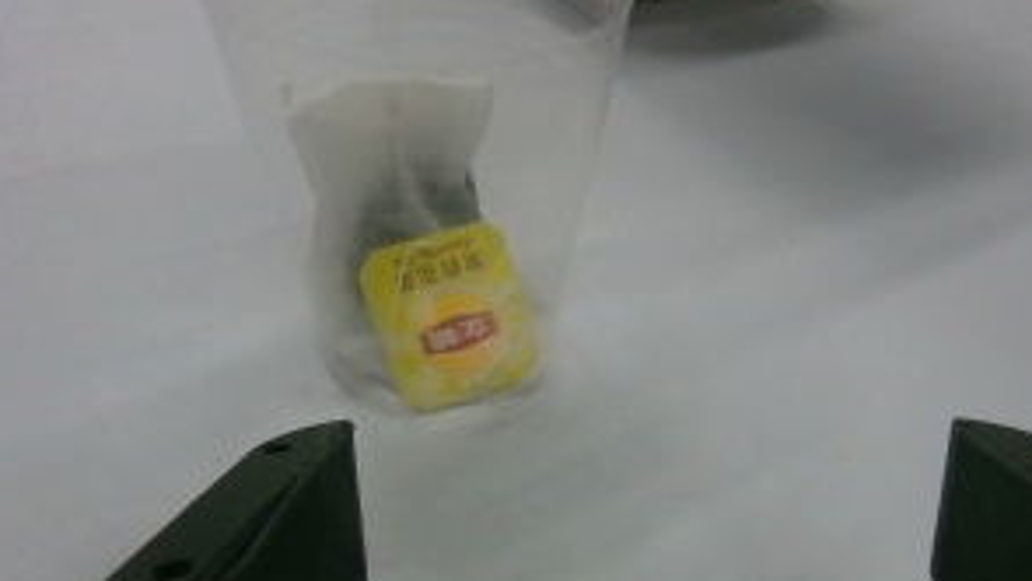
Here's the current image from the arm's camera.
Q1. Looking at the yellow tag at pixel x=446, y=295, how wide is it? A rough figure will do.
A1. 3cm.

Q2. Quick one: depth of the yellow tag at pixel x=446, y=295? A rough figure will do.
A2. 14cm.

